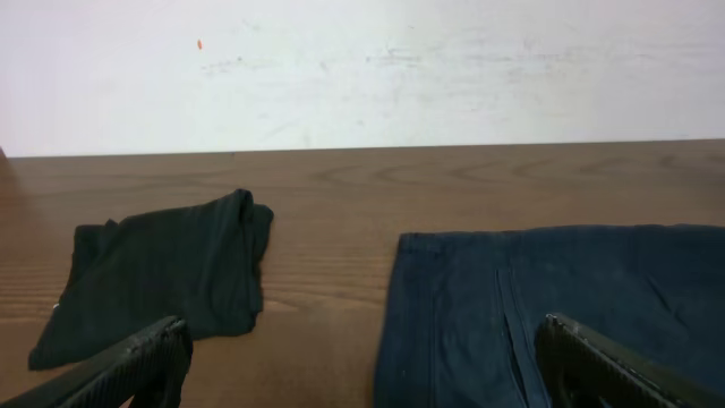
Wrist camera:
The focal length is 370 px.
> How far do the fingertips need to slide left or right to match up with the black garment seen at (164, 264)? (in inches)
Close to 7.3 in left.
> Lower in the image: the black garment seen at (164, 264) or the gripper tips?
The gripper tips are lower in the image.
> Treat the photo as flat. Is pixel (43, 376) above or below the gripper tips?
In the photo, pixel (43, 376) is below the gripper tips.
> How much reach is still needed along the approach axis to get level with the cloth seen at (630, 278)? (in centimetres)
About 20.4 cm along the axis.
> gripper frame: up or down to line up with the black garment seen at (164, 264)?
You'd move down.
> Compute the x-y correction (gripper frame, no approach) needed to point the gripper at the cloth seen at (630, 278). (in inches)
Go 9.7 in right and 5.4 in down.
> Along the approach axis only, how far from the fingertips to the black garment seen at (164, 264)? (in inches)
About 8.2 in.
